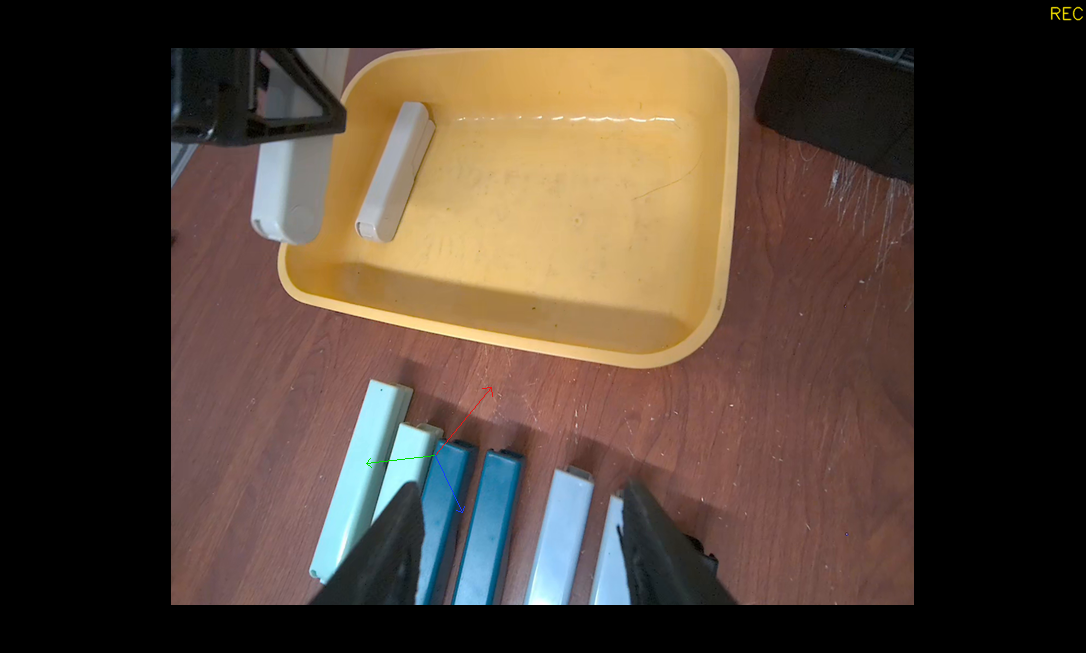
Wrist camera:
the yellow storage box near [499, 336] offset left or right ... Left: 2 centimeters.
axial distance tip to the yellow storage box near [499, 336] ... 15 centimeters.
